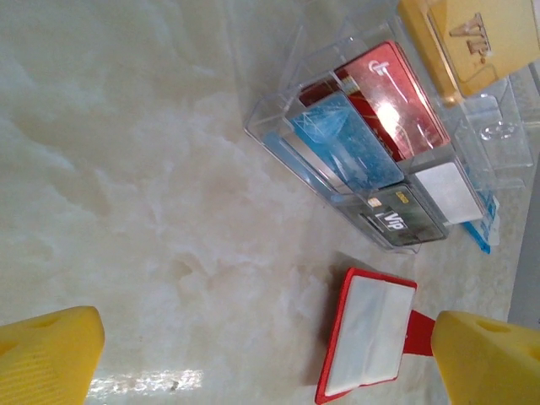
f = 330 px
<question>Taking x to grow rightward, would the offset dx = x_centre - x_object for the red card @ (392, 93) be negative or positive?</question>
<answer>negative</answer>
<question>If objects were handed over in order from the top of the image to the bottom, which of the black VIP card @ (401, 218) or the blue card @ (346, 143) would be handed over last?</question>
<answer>the black VIP card</answer>
